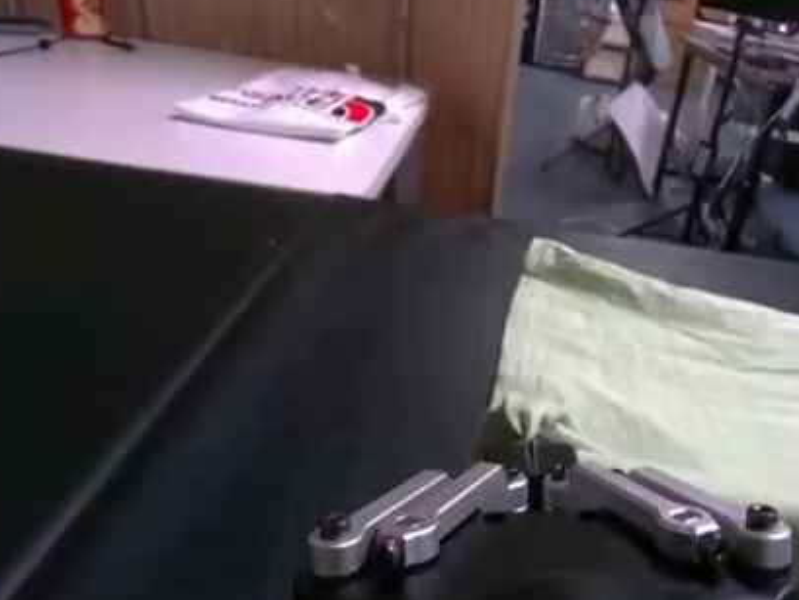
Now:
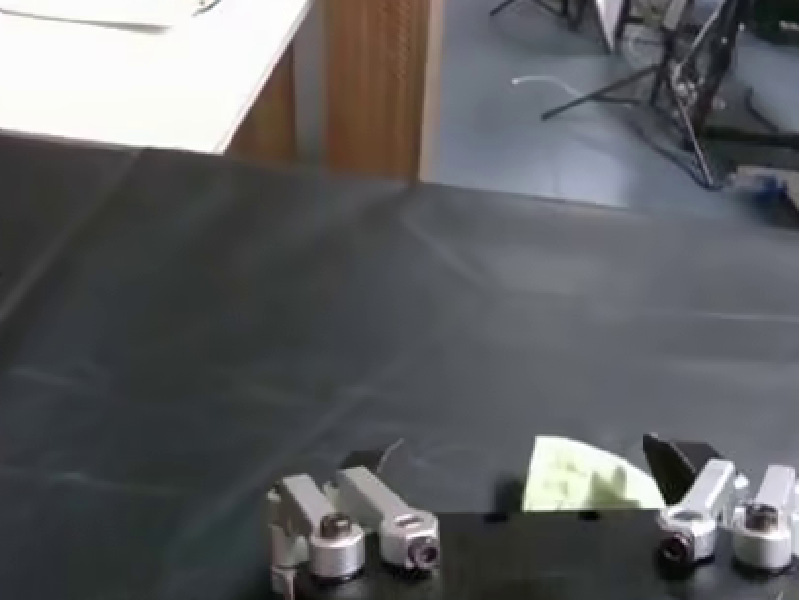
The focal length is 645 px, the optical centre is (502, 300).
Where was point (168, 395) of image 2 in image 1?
[370, 295]
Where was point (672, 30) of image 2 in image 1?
[701, 175]
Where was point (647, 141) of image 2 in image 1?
hidden
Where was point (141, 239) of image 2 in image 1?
[342, 235]
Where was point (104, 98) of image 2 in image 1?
[304, 175]
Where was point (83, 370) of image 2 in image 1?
[324, 282]
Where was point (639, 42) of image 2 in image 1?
[676, 191]
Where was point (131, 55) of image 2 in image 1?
[316, 154]
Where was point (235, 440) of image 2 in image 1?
[406, 313]
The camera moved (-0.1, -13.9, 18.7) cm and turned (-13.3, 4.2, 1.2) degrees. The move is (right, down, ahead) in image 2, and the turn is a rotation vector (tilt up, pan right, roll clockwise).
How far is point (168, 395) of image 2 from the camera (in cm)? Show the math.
In image 1: (370, 295)
Lens distortion: small
Without the rotation = (370, 295) rotated by (13.3, -4.2, -1.2) degrees = (313, 144)
Disparity in y = 144 − 395 = -251 px
Pixels from centre = 144 − 300 = -156 px
Depth = (focal length × move down − pixels from centre × move ahead) ÷ disparity = (645 × (-13.9) − (-156) × 18.7) ÷ (-251) = (-8965.5 − (-2917.2)) ÷ (-251) = -6048.3 ÷ (-251) = 24.1 cm
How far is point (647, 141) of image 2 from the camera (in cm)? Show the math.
In image 1: hidden, so can't triangulate
Estimated depth ≈ 220.9 cm
